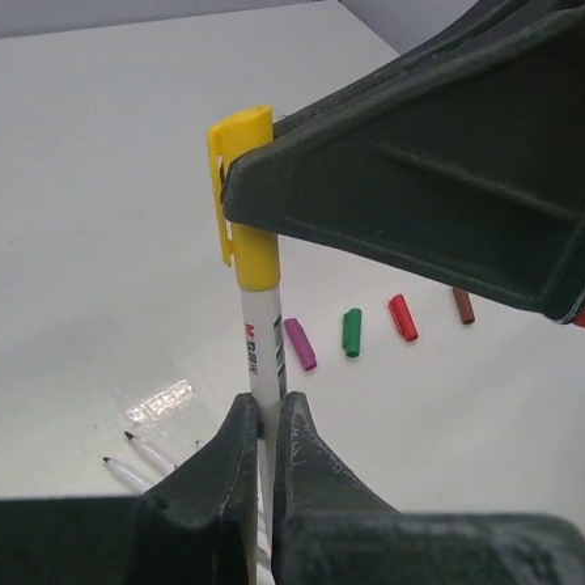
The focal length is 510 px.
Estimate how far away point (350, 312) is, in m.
0.415
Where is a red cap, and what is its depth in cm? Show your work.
Location: (398, 308)
Opposite edges: (394, 296), (412, 341)
Size in pixels = sqrt((412 - 394)^2 + (341 - 296)^2) = 48 px
Actual size: about 4.2 cm
Depth = focal length * actual size / size in pixels = 510 * 4.2 / 48 = 44.6 cm
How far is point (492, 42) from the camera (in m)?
0.102
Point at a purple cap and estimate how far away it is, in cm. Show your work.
Location: (293, 327)
Opposite edges: (289, 318), (312, 369)
Size in pixels = sqrt((312 - 289)^2 + (369 - 318)^2) = 56 px
Actual size: about 4.4 cm
Depth = focal length * actual size / size in pixels = 510 * 4.4 / 56 = 40.1 cm
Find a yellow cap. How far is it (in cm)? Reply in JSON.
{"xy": [245, 131], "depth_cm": 10.8}
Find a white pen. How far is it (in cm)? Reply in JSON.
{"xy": [126, 474], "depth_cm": 29.9}
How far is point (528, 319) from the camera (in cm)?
48.0
